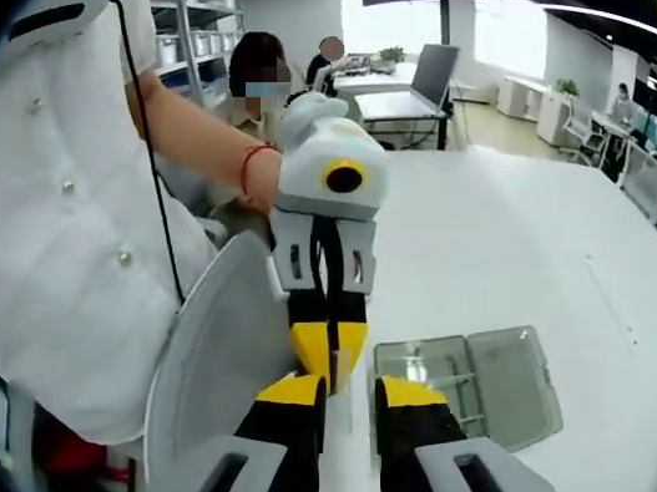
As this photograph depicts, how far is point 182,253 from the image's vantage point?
0.269 meters

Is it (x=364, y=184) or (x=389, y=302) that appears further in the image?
(x=389, y=302)

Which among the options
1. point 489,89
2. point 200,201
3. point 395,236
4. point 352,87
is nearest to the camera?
point 395,236

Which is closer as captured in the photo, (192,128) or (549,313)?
(192,128)

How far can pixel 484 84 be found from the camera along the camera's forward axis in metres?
3.497

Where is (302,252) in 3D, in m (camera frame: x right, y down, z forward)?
(-0.018, 0.004, 0.178)

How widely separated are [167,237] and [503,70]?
541.9 cm

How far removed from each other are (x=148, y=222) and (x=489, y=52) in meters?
5.335

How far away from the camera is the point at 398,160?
712 mm

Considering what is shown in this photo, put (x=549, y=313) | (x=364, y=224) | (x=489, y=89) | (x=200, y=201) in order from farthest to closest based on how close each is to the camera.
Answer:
(x=489, y=89) → (x=200, y=201) → (x=549, y=313) → (x=364, y=224)

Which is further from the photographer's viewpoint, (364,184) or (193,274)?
(193,274)

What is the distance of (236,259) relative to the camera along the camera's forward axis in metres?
0.304

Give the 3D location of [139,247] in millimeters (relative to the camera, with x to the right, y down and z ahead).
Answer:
(-178, -2, 201)

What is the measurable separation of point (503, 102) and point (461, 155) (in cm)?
428.8

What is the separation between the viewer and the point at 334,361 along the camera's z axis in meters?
0.146

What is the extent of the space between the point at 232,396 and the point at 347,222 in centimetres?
22.9

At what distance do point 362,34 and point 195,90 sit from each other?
3356mm

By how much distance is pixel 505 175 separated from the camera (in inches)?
24.23

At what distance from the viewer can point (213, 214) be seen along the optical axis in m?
0.950

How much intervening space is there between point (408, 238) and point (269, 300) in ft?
0.912

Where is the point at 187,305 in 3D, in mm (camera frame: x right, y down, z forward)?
(-148, 60, 243)

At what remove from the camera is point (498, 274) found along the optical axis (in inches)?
15.09

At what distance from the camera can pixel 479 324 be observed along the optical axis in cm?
32.7
